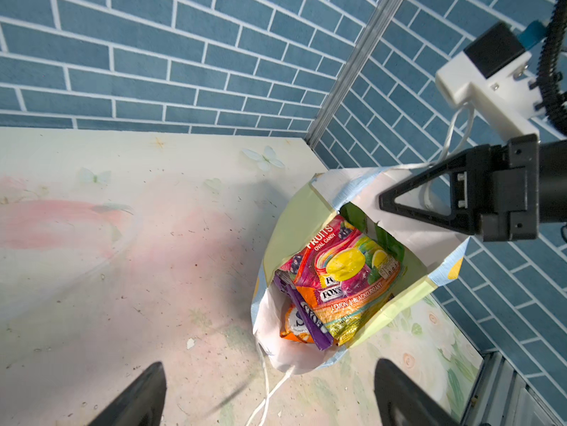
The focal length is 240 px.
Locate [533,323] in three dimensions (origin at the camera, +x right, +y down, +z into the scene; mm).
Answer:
(527, 220, 522)

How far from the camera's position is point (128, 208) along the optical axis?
0.361 meters

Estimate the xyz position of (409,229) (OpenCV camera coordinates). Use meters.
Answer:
(0.126, 0.017, 0.249)

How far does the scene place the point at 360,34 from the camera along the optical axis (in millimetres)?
675

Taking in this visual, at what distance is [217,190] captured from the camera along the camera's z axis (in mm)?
475

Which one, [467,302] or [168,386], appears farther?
[467,302]

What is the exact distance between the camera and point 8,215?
0.917ft

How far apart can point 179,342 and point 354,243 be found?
24.3 cm

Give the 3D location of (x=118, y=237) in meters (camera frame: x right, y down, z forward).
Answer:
(-0.238, 0.033, 0.327)

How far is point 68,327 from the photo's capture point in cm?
23.9

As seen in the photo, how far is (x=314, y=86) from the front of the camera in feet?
2.323

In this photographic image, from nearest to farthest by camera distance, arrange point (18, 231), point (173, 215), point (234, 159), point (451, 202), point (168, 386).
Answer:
point (451, 202), point (168, 386), point (18, 231), point (173, 215), point (234, 159)

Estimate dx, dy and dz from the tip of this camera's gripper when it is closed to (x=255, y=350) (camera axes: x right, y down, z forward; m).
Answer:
(-0.033, 0.120, 0.227)

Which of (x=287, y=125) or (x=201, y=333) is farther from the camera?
(x=287, y=125)

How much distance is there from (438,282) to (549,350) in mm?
515

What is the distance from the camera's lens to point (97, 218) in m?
0.330

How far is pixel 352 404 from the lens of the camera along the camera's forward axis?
0.331 metres

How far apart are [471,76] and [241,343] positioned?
1.161 ft

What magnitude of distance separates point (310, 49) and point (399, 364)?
663mm

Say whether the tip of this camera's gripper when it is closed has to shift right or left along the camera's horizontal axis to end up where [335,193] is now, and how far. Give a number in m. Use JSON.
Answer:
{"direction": "right", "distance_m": 0.056}

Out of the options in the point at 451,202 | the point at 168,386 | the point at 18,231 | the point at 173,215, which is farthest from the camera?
the point at 173,215

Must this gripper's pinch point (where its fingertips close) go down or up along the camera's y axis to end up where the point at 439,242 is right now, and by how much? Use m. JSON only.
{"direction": "up", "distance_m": 0.030}

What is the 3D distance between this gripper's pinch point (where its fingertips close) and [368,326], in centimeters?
18.2

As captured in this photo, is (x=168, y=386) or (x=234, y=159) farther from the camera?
(x=234, y=159)

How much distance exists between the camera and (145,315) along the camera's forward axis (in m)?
0.281

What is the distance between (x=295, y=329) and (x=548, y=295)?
567mm

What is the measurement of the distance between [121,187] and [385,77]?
67.7 cm
